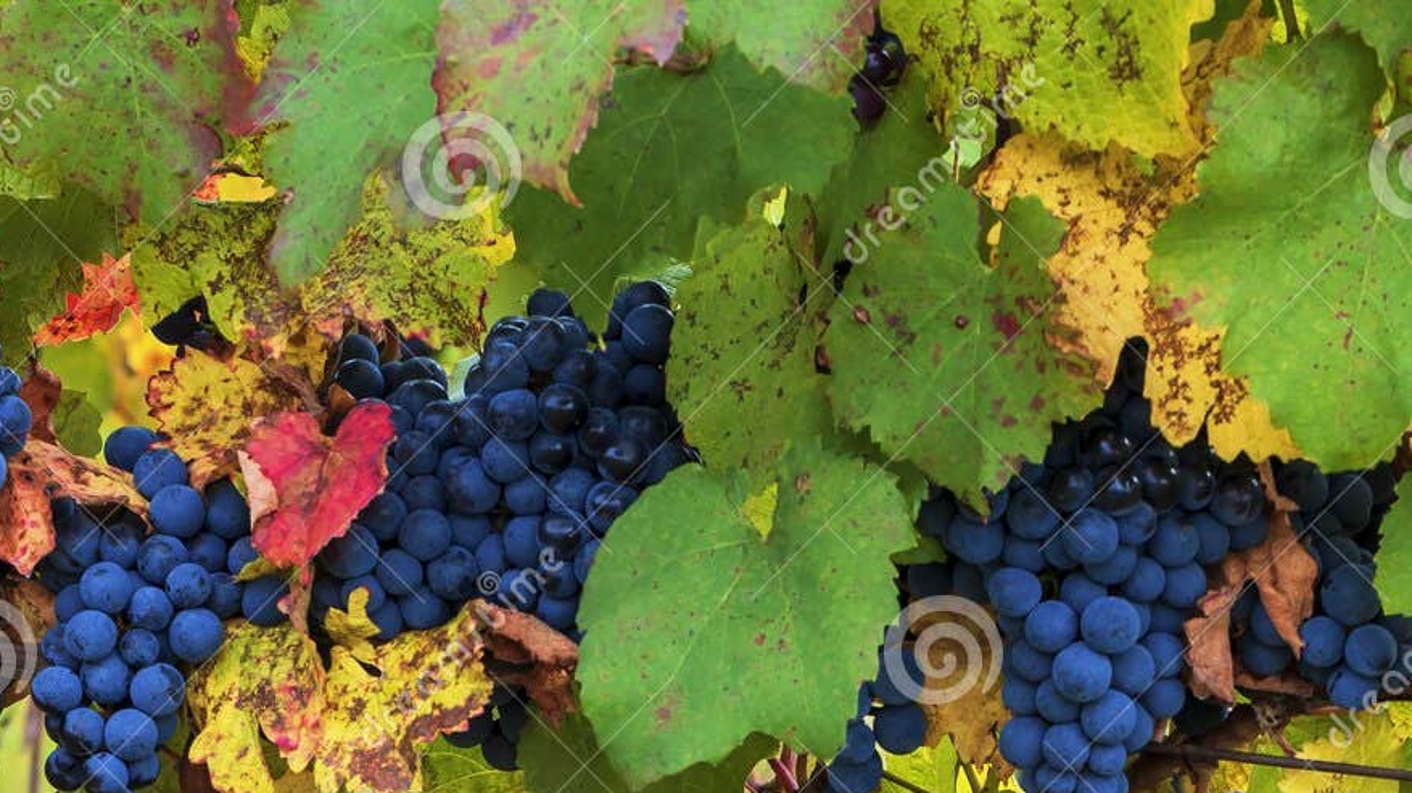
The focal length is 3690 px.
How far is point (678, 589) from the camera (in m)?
1.061
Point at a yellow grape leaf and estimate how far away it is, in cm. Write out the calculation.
Position in the image: (1124, 287)
Opposite edges: (1032, 135), (1238, 451)
Span in the image = √((1238 − 1032)² + (451 − 135)²) = 377 px
Physical span ≈ 10.9 cm
Distance from the camera = focal length × physical span / span in the image = 3690 × 10.9 / 377 = 106.7 cm
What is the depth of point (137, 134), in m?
1.076
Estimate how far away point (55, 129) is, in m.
1.074
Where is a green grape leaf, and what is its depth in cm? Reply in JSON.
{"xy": [1380, 235], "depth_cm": 103.3}
